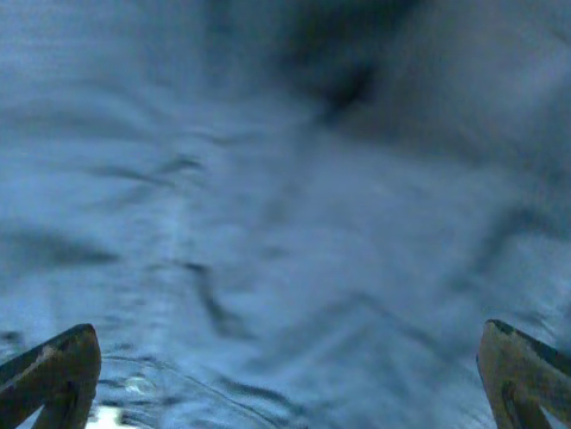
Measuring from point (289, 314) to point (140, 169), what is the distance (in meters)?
0.14

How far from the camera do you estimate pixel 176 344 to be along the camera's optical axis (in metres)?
0.27

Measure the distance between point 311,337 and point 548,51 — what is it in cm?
22.4

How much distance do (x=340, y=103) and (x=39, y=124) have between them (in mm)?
206

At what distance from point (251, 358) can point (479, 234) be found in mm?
167

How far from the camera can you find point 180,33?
0.817 ft

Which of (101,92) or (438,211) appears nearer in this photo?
(438,211)

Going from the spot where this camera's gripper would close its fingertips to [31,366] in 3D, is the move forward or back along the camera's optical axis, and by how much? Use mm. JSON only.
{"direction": "back", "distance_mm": 22}

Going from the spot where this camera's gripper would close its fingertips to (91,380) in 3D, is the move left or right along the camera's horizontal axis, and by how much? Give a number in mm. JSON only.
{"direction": "left", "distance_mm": 48}

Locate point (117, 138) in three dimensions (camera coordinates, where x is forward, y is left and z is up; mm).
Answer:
(259, 113, 51)

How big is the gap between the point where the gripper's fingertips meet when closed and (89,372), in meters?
0.05

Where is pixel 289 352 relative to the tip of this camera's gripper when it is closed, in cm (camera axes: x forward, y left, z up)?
(16.3, -0.3, -5.7)

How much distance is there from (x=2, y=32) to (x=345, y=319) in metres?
0.30

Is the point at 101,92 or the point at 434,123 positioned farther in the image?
the point at 101,92

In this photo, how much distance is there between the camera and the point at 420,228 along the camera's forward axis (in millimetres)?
240

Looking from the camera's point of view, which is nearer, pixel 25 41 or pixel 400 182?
pixel 400 182

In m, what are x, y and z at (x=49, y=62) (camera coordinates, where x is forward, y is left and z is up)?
(0.260, 0.161, 0.103)

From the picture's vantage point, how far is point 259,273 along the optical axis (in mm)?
256

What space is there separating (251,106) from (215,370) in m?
0.18

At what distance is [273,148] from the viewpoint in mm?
249

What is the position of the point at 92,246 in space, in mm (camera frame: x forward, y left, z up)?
(267, 134, -22)

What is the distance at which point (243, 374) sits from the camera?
263 mm

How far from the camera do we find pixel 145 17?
0.823 feet

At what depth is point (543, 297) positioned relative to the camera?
0.23m

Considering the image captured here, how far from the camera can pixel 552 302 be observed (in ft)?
0.76
